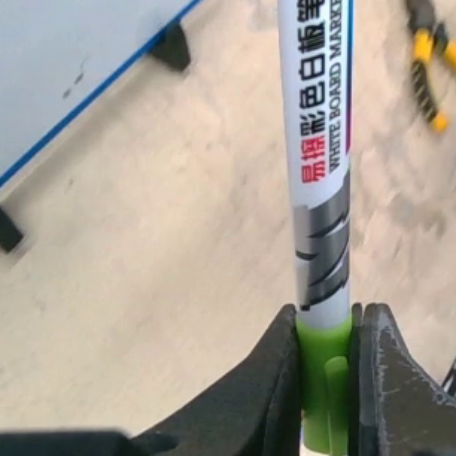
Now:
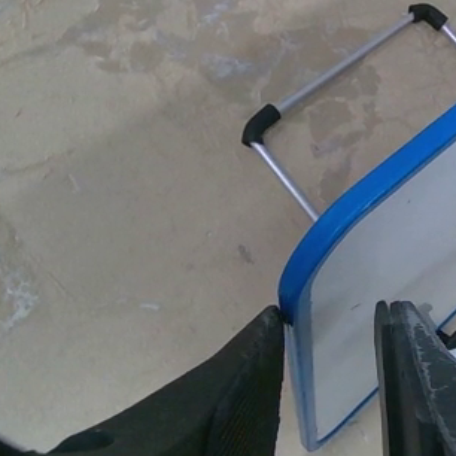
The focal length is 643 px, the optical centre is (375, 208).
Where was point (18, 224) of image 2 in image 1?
out of view
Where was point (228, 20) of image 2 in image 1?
out of view
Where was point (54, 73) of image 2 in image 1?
out of view
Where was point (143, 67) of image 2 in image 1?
out of view
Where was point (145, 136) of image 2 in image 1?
out of view
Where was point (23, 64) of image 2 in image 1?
out of view
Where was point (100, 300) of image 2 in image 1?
out of view
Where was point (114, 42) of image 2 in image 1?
out of view
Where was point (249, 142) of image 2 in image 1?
out of view
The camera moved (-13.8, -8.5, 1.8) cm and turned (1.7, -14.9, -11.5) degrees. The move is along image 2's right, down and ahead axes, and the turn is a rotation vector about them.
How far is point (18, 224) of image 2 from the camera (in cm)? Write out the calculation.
Same point in image 1: out of view, so can't triangulate
Estimated depth ≈ 30.5 cm
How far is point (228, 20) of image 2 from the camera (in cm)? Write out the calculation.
Same point in image 1: out of view, so can't triangulate
Estimated depth ≈ 36.8 cm
